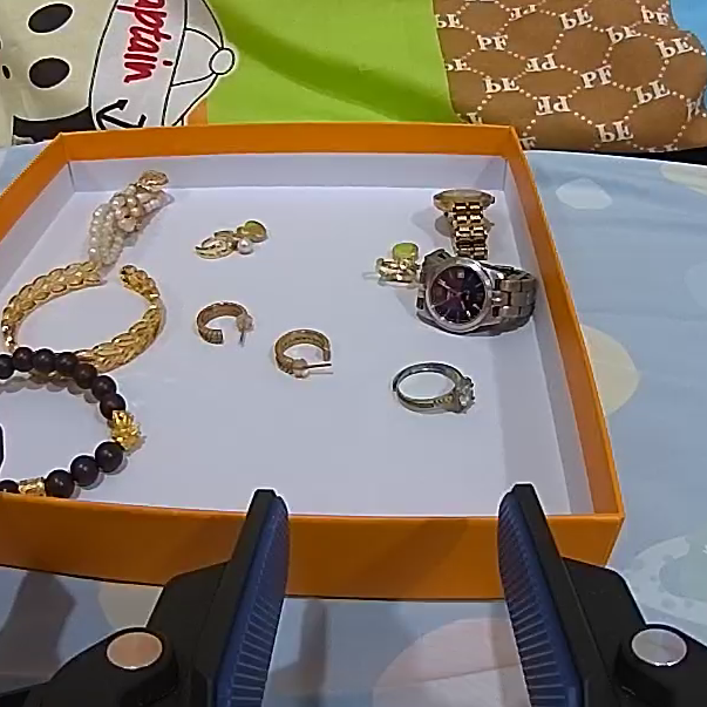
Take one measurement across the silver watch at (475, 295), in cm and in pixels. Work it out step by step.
Physical span: about 2.3 cm
Edges: (467, 333), (483, 262)
Span in the image = sqrt((483 - 467)^2 + (333 - 262)^2) = 73 px
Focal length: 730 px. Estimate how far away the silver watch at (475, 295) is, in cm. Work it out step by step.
Depth = focal length * physical span / span in the image = 730 * 2.3 / 73 = 23.0 cm
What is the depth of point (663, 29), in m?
0.36
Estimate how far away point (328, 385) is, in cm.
22.0
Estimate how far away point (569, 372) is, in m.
0.19
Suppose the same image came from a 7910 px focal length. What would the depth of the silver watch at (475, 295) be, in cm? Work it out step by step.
Depth = focal length * physical span / span in the image = 7910 * 2.3 / 73 = 249.2 cm
